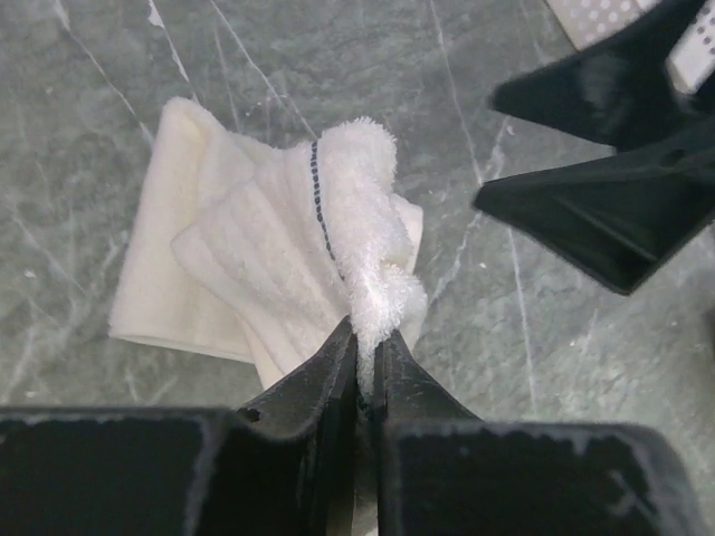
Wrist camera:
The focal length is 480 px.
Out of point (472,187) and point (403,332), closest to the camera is point (403,332).
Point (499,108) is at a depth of twenty-eight centimetres.
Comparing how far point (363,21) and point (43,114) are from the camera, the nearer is point (43,114).
